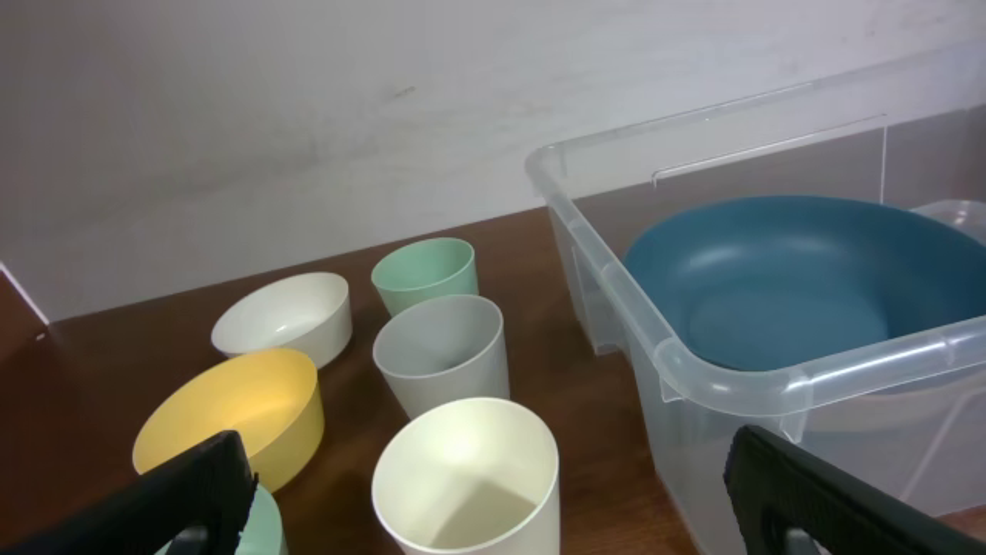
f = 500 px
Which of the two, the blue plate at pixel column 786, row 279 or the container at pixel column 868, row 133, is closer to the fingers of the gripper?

The blue plate

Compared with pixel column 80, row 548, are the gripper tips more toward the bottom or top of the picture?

Top

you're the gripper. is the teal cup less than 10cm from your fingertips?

Nope

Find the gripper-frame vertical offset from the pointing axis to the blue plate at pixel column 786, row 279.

8.7cm down

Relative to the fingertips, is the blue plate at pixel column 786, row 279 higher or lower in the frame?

Higher

